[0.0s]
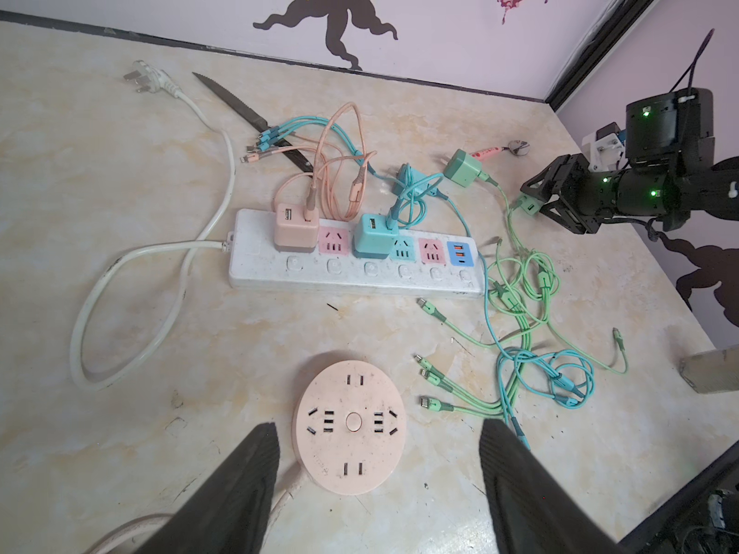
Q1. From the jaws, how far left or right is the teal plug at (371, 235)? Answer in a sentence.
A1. It's 0.4 cm to the left.

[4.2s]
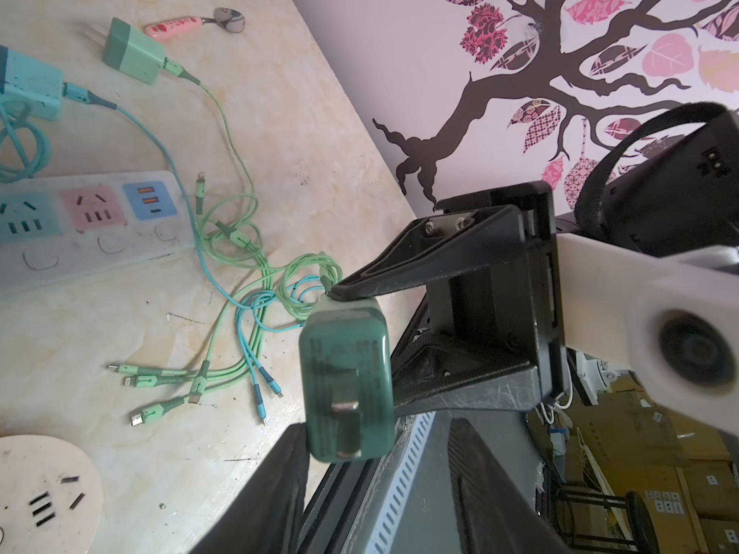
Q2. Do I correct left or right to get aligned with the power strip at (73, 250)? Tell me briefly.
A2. My answer: left.

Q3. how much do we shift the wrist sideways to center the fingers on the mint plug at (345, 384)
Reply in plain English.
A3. 0.9 cm to the left to line up with the mint plug at (345, 384).

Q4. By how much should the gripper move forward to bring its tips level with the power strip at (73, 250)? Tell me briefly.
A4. 15.4 cm in the pointing direction.

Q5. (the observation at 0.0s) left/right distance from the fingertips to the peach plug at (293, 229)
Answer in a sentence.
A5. My estimate is 7.8 cm to the left.

